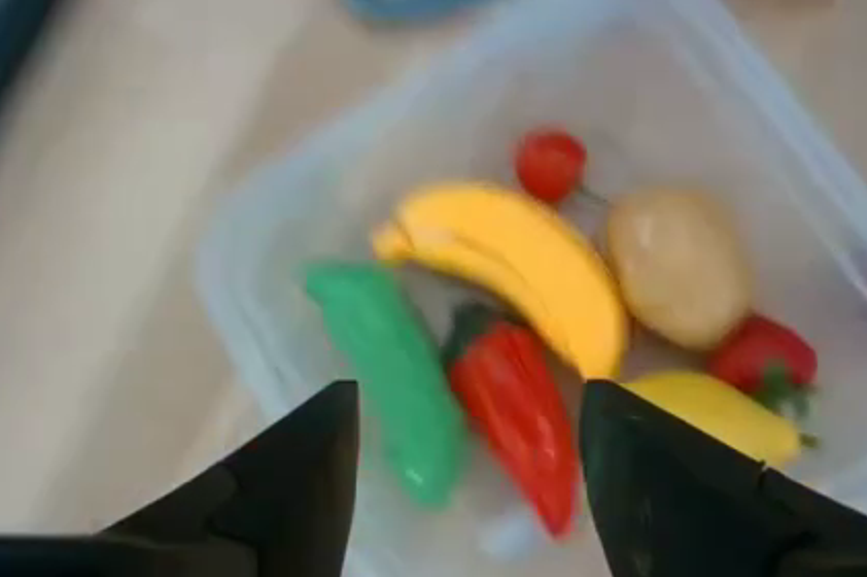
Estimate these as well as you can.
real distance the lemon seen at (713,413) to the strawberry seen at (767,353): 0.03 m
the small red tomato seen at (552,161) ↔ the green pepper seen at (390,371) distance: 0.09 m
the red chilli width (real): 0.03 m
